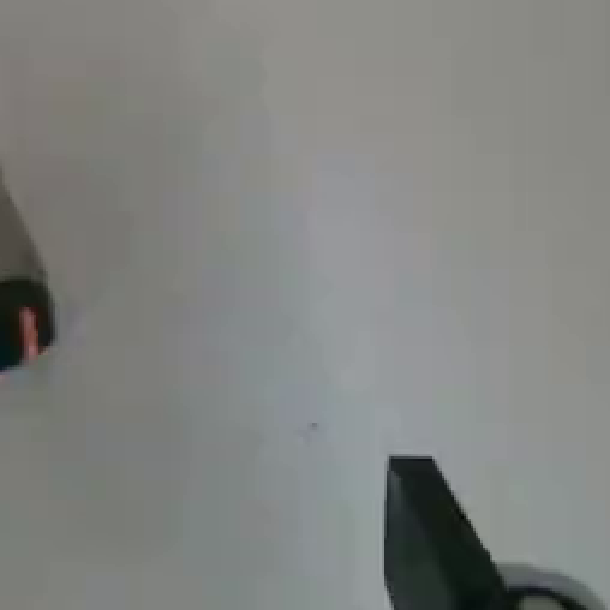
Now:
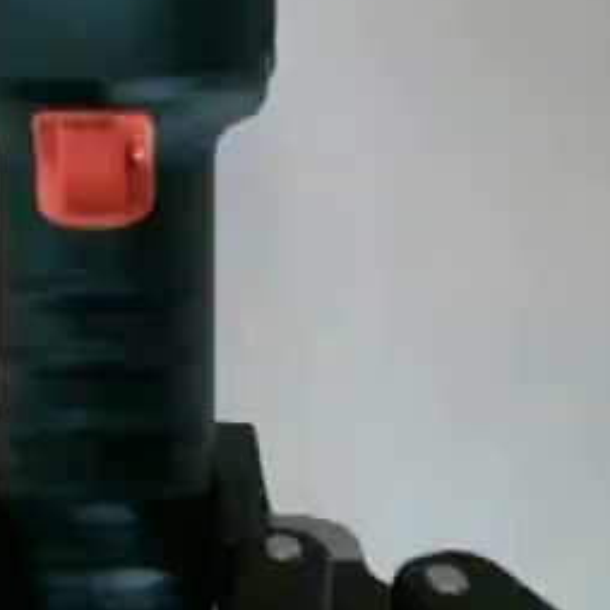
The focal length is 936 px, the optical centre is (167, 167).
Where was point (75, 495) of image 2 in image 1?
moved
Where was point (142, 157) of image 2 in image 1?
moved
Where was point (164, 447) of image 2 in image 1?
moved
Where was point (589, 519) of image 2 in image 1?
out of view
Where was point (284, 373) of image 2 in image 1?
out of view
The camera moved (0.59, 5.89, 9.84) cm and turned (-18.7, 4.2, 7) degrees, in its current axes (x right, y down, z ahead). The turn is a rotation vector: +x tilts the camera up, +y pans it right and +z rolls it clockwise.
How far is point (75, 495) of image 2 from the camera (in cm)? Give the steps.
Match in image 1: it moved, so can't triangulate
Depth ≈ 12.0 cm
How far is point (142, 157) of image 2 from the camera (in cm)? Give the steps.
Match in image 1: it moved, so can't triangulate
Depth ≈ 11.3 cm
